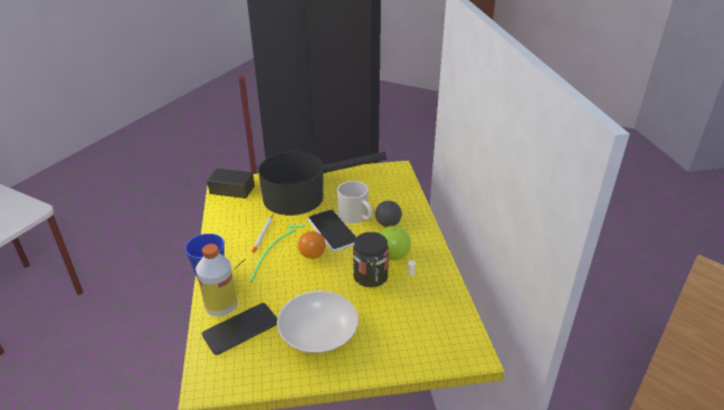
Question: Which is closer to where the photo was taken from, the bowl at pixel [317, 322] or the box at pixel [231, 183]? Answer in a sentence.
Answer: Measured from the camera, the closer of the bowl at pixel [317, 322] and the box at pixel [231, 183] is the bowl.

Question: Which is closer to where the photo was taken from, the mug at pixel [353, 206] or pixel [341, 384]? Answer in a sentence.
Answer: Measured from the camera, the closer of the mug at pixel [353, 206] and pixel [341, 384] is pixel [341, 384].

Question: Which is closer to where the photo was taken from, the phone at pixel [239, 329] or pixel [392, 169]? Answer in a sentence.
Answer: Measured from the camera, the closer of the phone at pixel [239, 329] and pixel [392, 169] is the phone at pixel [239, 329].

Question: Which is closer to where the photo was taken from, pixel [458, 198] or pixel [324, 336]? Answer in a sentence.
Answer: Measured from the camera, the closer of pixel [458, 198] and pixel [324, 336] is pixel [324, 336].

Question: Which is closer to where the photo was taken from, pixel [206, 396] or pixel [392, 208]? Answer in a sentence.
Answer: Measured from the camera, the closer of pixel [206, 396] and pixel [392, 208] is pixel [206, 396].

